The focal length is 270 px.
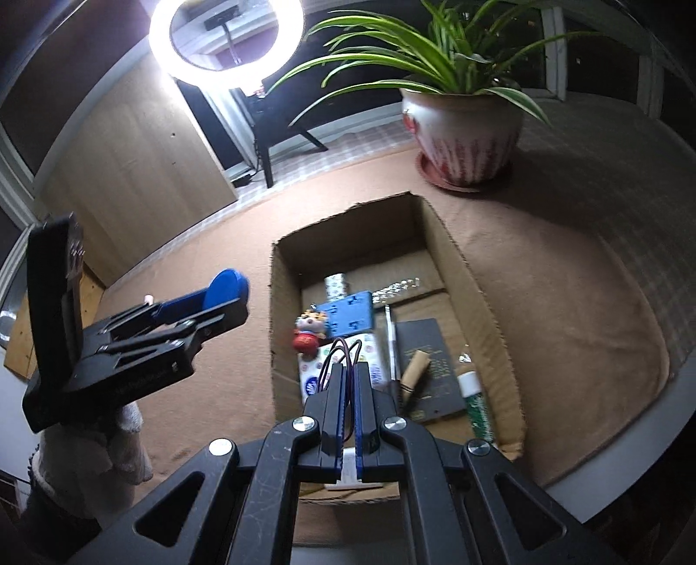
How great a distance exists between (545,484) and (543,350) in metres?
0.127

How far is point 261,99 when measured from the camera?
0.375 m

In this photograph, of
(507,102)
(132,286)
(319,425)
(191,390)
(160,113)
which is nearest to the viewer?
(319,425)

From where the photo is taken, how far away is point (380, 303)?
273mm

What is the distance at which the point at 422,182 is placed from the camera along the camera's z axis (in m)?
0.360

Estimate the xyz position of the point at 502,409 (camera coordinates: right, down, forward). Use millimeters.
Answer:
(113, 80, 163)

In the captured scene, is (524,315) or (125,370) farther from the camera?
(524,315)

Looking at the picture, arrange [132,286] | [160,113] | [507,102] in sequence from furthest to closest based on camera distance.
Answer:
[132,286], [160,113], [507,102]

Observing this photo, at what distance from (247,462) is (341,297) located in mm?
217

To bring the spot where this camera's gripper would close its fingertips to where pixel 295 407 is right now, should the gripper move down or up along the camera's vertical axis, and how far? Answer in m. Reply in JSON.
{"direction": "down", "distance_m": 0.053}

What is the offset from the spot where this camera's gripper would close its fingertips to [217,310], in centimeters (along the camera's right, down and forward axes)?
(-8.9, -3.0, 3.4)

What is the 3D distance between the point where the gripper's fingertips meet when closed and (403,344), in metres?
0.125

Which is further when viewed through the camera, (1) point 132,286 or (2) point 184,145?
(1) point 132,286

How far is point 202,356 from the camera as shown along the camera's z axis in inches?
12.62

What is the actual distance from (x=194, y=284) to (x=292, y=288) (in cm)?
23.1

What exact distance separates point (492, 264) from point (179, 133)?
1.918 ft

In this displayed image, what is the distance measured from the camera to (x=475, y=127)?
0.223 metres

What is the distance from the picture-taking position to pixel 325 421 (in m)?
0.082

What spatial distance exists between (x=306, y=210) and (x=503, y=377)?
36.0 cm

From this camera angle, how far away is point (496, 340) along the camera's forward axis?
6.68 inches

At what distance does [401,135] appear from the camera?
1.506ft

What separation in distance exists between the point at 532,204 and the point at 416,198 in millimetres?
181

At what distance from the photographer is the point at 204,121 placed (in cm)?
44.7

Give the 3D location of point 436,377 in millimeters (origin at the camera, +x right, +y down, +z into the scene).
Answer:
(75, 65, 215)

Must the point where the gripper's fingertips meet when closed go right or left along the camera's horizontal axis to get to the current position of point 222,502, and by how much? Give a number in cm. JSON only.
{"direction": "left", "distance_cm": 3.3}

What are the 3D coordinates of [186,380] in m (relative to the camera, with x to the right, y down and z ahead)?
(-0.224, 0.108, 0.310)

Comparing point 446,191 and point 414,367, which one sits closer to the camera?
point 414,367
